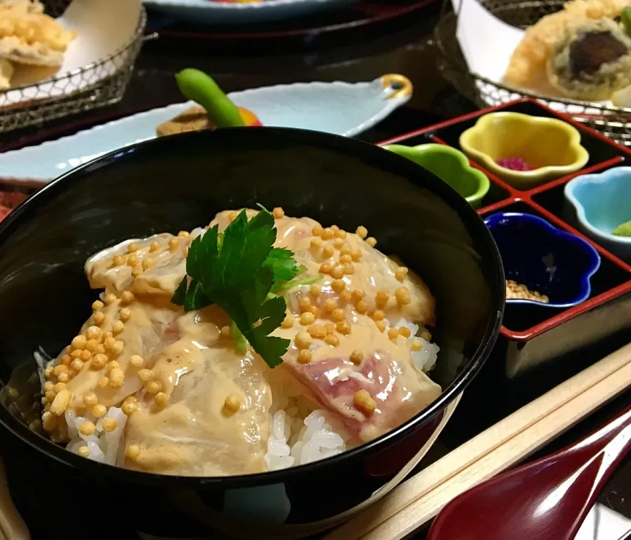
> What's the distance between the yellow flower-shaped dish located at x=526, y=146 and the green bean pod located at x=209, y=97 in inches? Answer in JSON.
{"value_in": 5.5}
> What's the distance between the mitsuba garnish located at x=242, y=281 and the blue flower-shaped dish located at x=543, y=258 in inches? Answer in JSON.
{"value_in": 5.3}
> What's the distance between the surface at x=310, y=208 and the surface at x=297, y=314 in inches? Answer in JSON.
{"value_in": 2.3}
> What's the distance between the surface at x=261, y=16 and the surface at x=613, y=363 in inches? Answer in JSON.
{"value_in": 12.0}
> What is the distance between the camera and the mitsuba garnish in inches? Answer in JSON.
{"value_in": 10.9}
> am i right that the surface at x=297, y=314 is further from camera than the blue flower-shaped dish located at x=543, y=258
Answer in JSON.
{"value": false}
